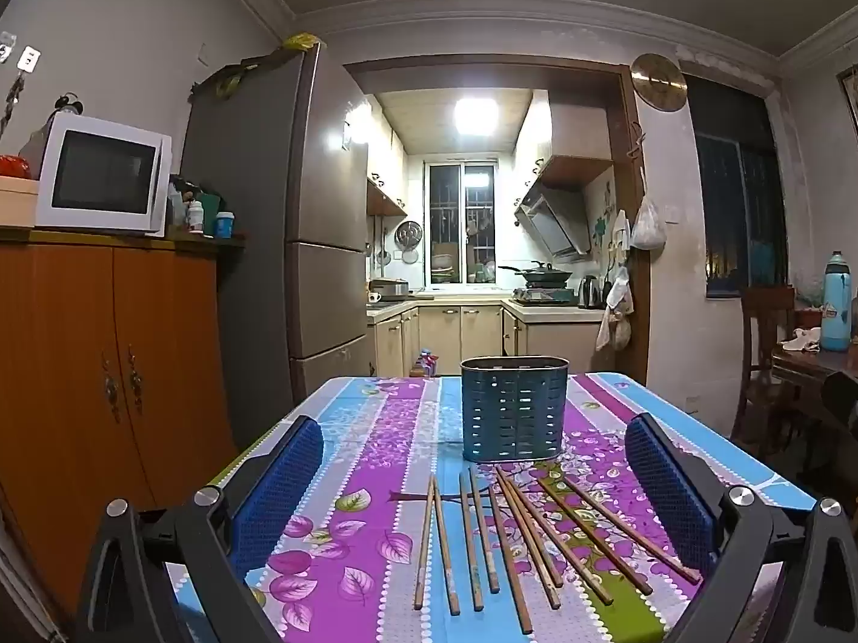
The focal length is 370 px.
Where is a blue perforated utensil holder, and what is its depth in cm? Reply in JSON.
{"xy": [511, 396], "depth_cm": 48.8}
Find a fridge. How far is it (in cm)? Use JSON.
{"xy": [269, 139], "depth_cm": 98.6}
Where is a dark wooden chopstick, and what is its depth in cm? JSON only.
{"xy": [612, 516], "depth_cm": 34.0}
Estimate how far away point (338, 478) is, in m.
0.438
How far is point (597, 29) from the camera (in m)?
1.562
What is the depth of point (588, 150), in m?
1.891
